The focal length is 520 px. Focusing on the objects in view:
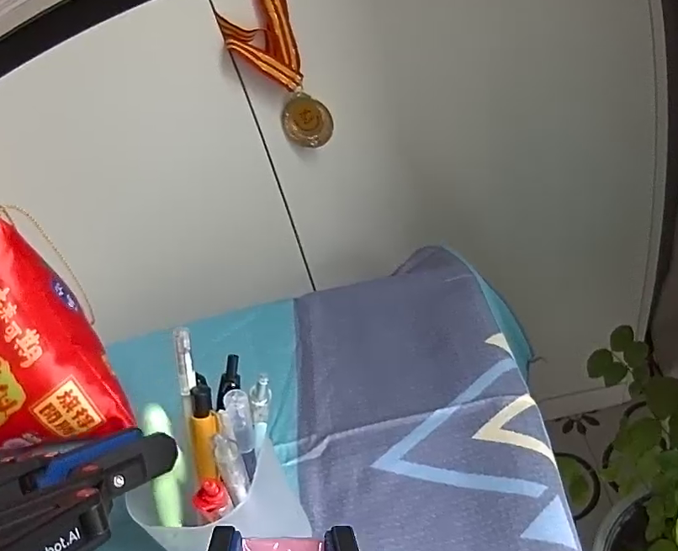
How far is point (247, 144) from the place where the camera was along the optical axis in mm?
599

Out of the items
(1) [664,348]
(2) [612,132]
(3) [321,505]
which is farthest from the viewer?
(1) [664,348]

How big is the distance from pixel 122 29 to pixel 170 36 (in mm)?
56

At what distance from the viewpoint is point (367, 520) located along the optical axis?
0.273 metres

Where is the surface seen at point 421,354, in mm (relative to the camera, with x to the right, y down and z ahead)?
(61, 57, 377)

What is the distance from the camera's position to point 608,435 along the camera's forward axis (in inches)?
32.98

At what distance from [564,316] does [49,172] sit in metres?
0.765

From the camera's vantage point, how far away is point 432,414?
1.071ft

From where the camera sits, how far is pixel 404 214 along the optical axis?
2.183ft

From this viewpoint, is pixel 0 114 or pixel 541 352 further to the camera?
pixel 541 352

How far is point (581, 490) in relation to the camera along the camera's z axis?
0.756 m

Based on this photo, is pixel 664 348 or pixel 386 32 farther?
pixel 664 348

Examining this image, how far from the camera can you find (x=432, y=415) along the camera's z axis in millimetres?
326

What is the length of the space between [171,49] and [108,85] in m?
0.084

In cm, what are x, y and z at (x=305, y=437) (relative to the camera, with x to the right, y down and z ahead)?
(-2.2, 10.8, 33.4)

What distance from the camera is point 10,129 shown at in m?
0.544

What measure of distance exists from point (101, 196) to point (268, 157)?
0.217 meters

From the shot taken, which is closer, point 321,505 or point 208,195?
point 321,505

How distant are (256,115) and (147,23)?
0.169 m

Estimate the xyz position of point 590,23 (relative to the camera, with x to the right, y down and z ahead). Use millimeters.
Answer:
(306, -326, 531)

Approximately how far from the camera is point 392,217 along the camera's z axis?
667 mm

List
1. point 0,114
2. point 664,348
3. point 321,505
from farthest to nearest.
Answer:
point 664,348
point 0,114
point 321,505

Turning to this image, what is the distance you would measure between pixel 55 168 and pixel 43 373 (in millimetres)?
350
